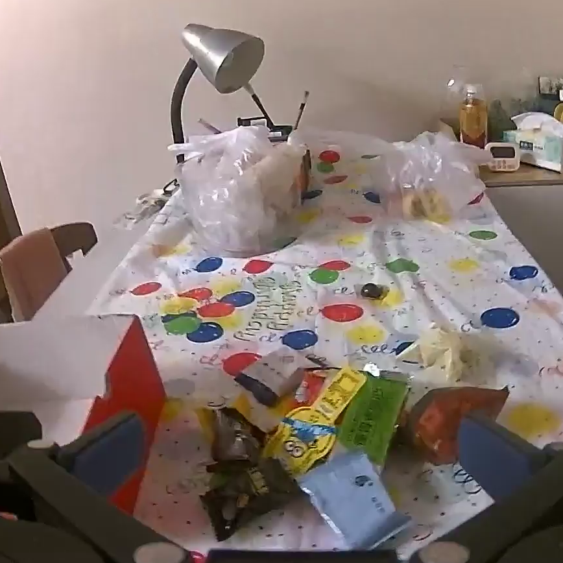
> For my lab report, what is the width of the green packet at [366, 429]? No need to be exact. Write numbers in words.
forty-three millimetres
